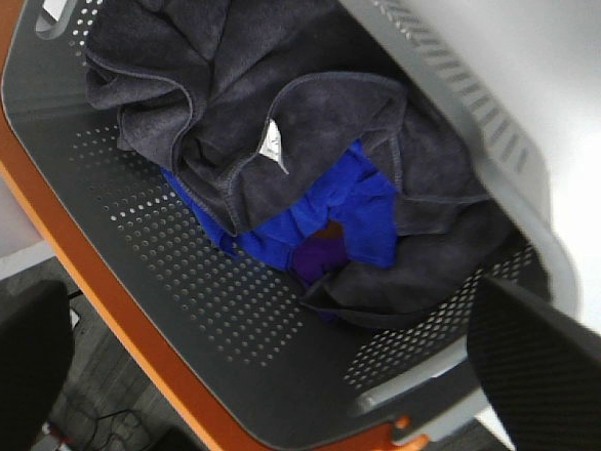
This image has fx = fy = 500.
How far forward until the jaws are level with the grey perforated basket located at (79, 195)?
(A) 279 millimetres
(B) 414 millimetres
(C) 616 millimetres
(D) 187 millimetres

A

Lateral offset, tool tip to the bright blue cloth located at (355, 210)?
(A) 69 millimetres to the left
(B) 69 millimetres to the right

B

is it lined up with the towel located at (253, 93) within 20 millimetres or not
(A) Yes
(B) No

A

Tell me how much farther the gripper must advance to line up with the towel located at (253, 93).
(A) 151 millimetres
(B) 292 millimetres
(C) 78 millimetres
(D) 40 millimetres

B

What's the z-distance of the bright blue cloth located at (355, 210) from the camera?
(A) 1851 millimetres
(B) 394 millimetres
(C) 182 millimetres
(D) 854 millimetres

B

